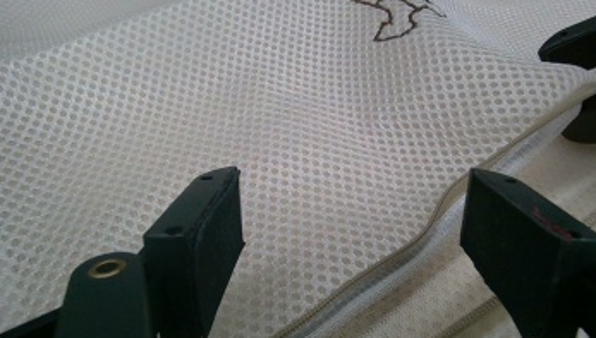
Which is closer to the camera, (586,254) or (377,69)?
(586,254)

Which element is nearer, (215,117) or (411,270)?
(411,270)

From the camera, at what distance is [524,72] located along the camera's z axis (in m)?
0.15

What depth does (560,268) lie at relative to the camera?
2.36 inches

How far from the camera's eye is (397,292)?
0.12m

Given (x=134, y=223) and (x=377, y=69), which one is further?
(x=377, y=69)

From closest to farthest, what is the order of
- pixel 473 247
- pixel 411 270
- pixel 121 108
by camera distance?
pixel 473 247 < pixel 411 270 < pixel 121 108

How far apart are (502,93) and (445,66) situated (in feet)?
0.09

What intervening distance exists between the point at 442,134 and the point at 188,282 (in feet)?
0.40

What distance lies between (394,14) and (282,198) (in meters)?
0.11

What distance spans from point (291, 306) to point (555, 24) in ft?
0.79

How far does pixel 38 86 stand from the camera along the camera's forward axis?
0.16 metres

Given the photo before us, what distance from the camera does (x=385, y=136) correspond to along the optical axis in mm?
162

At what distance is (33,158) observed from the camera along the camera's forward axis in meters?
0.15

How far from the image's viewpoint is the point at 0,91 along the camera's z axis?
0.520ft

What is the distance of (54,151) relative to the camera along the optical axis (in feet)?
0.50

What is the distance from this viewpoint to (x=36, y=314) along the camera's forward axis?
0.10 meters

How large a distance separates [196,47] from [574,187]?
0.18 m

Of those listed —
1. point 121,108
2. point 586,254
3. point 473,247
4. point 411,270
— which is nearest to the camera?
point 586,254

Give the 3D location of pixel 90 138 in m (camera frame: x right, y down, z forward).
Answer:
(-0.086, -0.013, 0.158)

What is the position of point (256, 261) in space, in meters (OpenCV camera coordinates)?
(-0.013, 0.030, 0.119)

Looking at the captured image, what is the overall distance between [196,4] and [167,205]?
0.11m

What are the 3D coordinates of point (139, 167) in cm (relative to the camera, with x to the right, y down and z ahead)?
(-6.3, -0.1, 15.2)
